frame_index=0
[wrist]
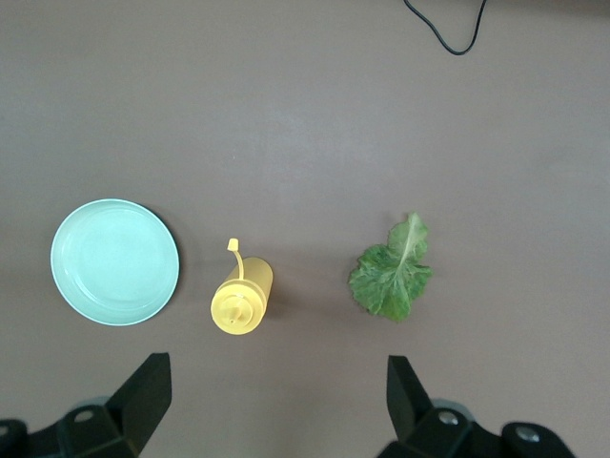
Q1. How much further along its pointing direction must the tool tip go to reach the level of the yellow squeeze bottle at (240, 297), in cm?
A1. Around 24.9 cm

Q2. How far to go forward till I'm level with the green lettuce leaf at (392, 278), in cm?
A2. Around 40.2 cm

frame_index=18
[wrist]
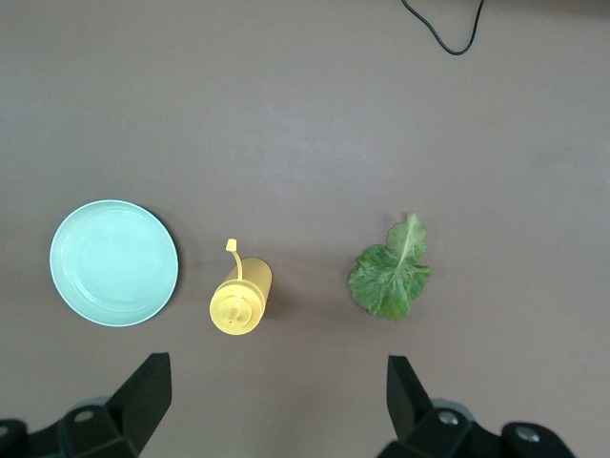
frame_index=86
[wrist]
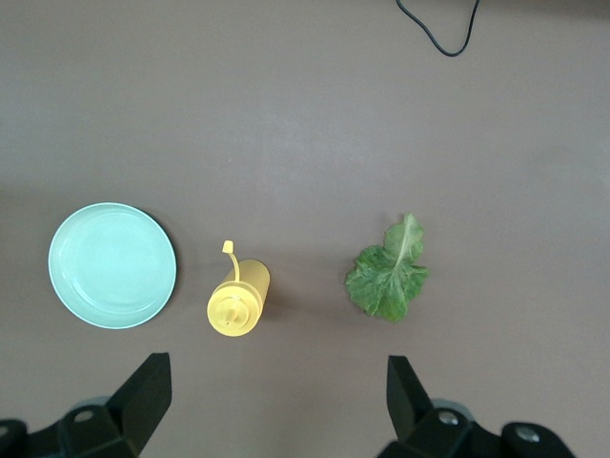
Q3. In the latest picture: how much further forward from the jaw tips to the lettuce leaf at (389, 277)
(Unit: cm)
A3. Around 40.5 cm

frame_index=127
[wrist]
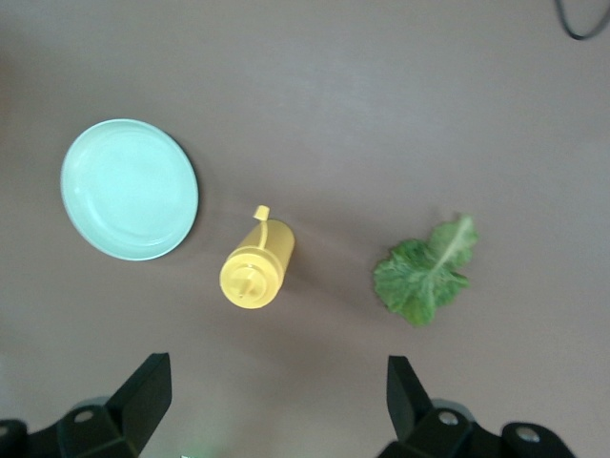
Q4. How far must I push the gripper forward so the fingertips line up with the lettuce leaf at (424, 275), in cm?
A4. Around 34.2 cm

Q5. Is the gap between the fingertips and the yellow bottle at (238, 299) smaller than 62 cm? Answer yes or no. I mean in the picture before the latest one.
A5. Yes

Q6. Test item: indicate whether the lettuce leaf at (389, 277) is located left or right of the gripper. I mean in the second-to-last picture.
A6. Right

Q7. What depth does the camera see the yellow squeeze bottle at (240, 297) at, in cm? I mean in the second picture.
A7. Around 41.7 cm

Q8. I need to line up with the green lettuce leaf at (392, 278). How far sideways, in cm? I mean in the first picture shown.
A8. Right by 14.7 cm

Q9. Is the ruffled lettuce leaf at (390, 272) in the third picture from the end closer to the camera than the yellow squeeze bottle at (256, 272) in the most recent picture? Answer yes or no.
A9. No

